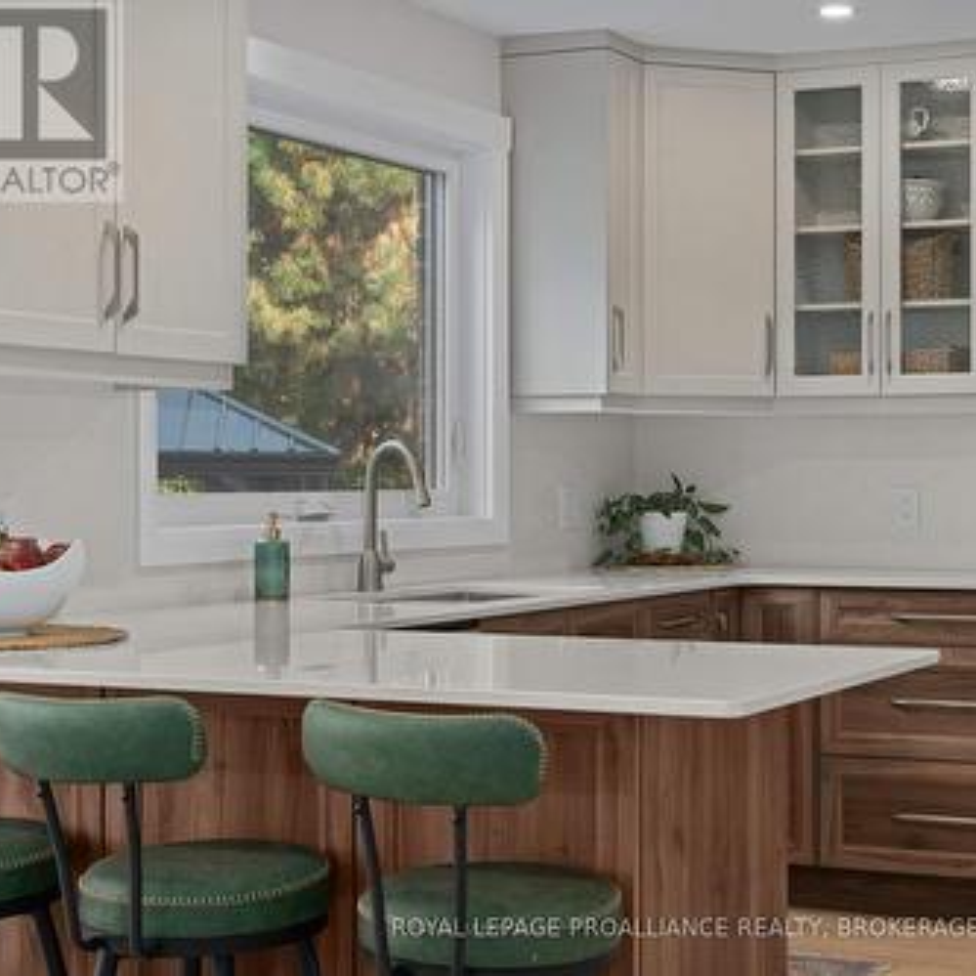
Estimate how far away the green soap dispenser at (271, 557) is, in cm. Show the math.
Opposite edges: (271, 512), (271, 601)
Actual size ~ 18.8 cm
Size in pixels = 601 - 512 = 89 px
Focal length ~ 1980 px
Distance = focal length * actual size / size in pixels = 1980 * 18.8 / 89 = 418.2 cm
